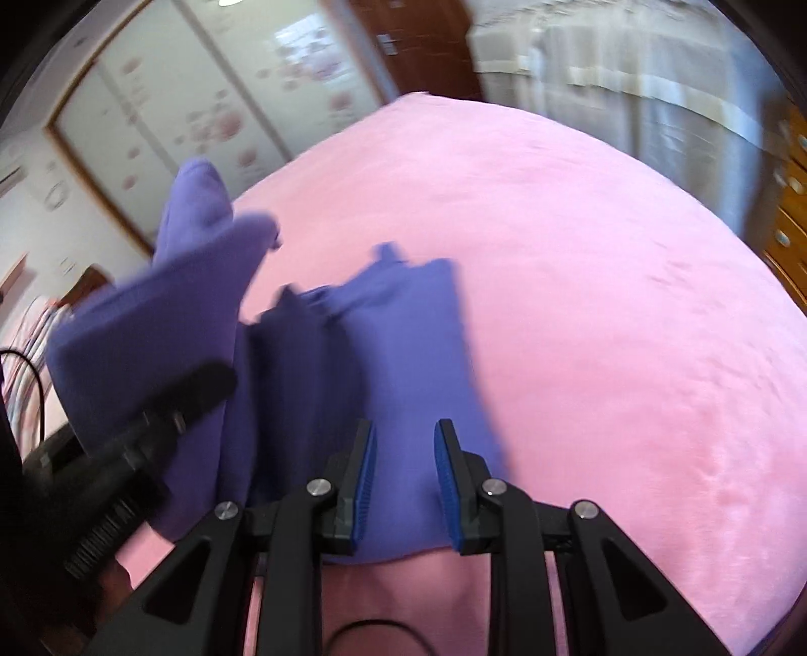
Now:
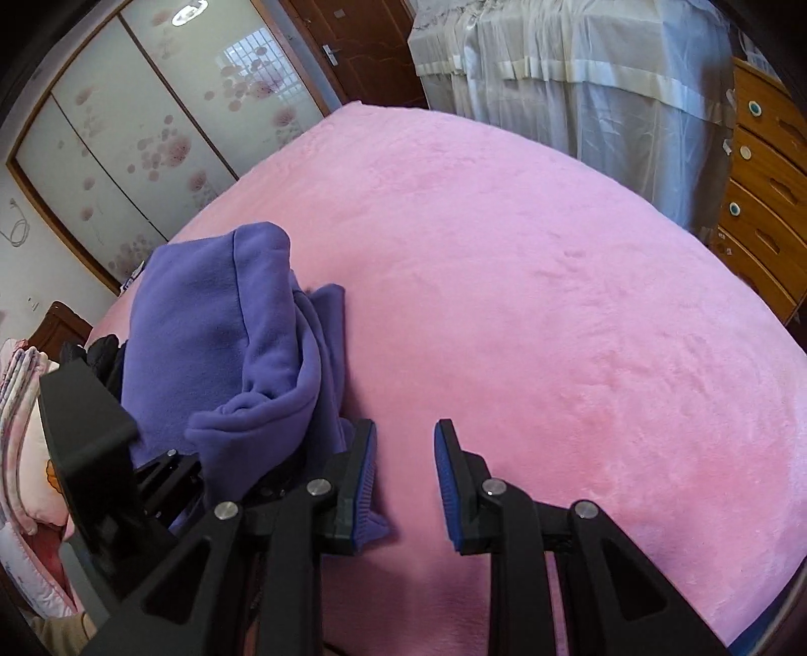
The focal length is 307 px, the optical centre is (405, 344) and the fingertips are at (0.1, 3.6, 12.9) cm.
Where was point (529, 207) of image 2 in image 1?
[634, 214]
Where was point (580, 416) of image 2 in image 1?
[694, 407]
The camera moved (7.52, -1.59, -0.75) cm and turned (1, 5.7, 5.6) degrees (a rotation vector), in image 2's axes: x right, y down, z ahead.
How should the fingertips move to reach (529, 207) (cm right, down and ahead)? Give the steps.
Match in image 1: (634, 214)
Lens distortion: too large to triangulate
Estimated depth ~ 25.3 cm
Right of the camera ~ 11.7 cm
Down from the camera ~ -13.0 cm
From the fingertips = (right, down, depth) - fingertips = (11.7, -13.0, 25.3) - (0.1, 3.6, 12.9) = (11.6, -16.6, 12.4) cm
Between the fingers? no
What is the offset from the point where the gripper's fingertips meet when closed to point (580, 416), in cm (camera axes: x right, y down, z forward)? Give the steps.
Match in image 1: (694, 407)
Lens distortion: too large to triangulate
Estimated depth ~ 15.1 cm
Right of the camera ~ 9.9 cm
Down from the camera ~ 4.1 cm
From the fingertips = (right, down, depth) - fingertips = (9.9, 4.1, 15.1) - (0.1, 3.6, 12.9) = (9.8, 0.5, 2.2) cm
Between the fingers? no
